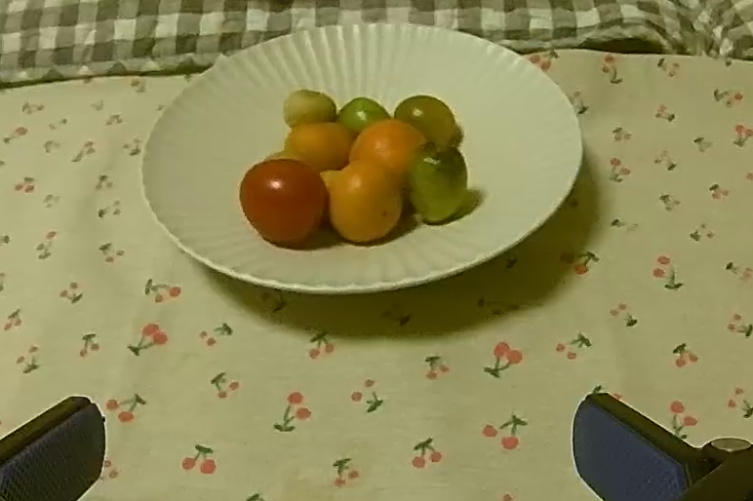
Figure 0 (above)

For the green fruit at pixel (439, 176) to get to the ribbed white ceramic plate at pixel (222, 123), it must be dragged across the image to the left.
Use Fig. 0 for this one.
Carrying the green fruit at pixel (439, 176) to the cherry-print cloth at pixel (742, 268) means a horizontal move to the right in the frame.
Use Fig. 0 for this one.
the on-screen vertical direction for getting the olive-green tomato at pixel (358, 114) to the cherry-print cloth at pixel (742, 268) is down
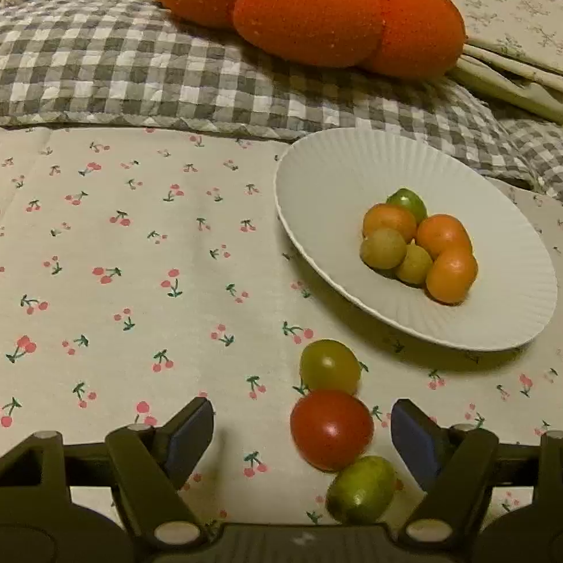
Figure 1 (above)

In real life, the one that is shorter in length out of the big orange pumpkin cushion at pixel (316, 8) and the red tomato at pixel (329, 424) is the red tomato.
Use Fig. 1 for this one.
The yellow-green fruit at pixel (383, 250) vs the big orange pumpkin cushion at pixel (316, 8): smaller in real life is the yellow-green fruit.
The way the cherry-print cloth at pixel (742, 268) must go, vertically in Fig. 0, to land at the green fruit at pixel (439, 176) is up.
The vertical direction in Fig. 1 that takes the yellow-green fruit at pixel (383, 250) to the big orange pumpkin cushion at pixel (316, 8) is up.
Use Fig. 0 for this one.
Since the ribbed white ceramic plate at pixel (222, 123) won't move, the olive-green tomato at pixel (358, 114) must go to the left in the image to meet it.
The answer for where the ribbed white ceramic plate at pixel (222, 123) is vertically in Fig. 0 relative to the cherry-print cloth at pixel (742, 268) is up.
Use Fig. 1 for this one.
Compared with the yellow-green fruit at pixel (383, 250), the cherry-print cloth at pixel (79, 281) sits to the left in the photo.
